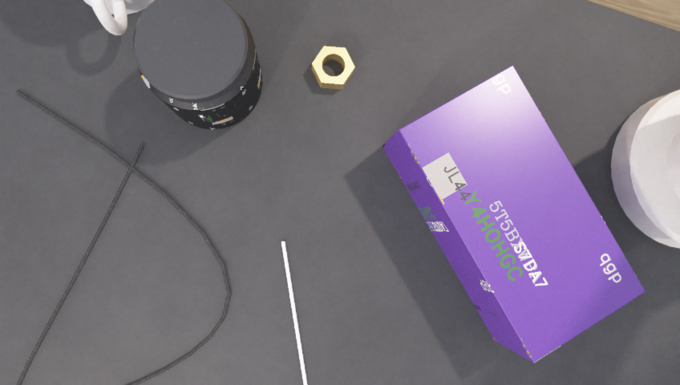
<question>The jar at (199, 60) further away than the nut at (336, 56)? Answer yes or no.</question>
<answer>No.</answer>
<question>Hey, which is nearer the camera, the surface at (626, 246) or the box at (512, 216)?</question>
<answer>Pretty sure it's the box at (512, 216).</answer>
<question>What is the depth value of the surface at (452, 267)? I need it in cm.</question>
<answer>45.6 cm, roughly.</answer>
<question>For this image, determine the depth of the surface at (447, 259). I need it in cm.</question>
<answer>It's roughly 45.7 cm from the lens.</answer>
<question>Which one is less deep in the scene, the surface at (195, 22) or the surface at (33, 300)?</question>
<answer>Going with the surface at (195, 22).</answer>
